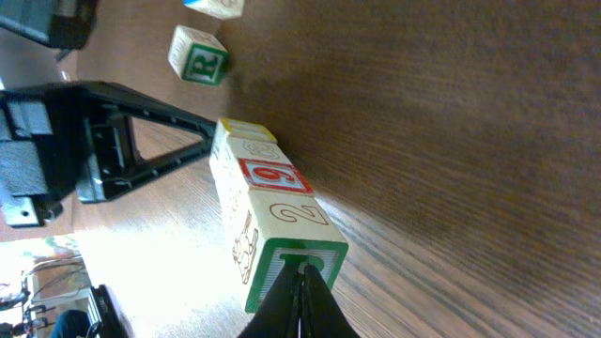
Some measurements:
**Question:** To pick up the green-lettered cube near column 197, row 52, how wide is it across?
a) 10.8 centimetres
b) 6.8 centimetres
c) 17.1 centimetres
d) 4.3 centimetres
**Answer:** d) 4.3 centimetres

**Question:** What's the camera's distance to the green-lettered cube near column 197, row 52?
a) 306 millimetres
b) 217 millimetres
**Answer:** b) 217 millimetres

